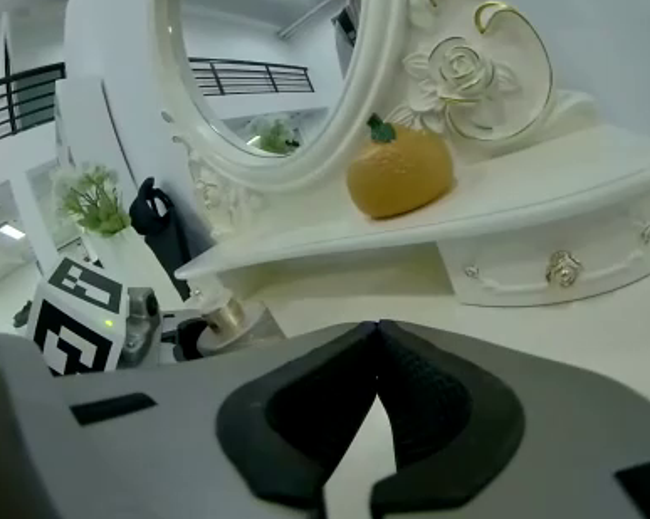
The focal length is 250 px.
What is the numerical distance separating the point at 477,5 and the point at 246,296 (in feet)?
1.763

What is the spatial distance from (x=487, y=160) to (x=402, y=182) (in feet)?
0.378

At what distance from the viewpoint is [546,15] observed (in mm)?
106

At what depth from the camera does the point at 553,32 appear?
0.112 metres

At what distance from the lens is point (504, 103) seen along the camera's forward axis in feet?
0.543

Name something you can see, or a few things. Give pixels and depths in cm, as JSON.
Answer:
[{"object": "knob", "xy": [561, 269], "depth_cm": 11.7}]

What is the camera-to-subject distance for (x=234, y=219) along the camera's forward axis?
517mm

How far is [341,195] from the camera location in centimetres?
33.8

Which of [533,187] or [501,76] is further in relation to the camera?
[501,76]

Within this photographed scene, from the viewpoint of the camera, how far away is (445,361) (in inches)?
3.00

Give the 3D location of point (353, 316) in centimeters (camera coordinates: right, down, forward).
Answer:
(3.0, 6.3, 28.5)

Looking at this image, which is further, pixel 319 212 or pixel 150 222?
pixel 150 222

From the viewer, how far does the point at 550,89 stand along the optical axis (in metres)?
0.134

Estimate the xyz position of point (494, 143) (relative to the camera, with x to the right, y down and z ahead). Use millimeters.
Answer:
(166, -110, 195)

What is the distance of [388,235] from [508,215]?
88mm

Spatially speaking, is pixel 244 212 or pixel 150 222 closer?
pixel 244 212

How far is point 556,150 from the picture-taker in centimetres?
14.2

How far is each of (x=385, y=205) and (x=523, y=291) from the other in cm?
12.6
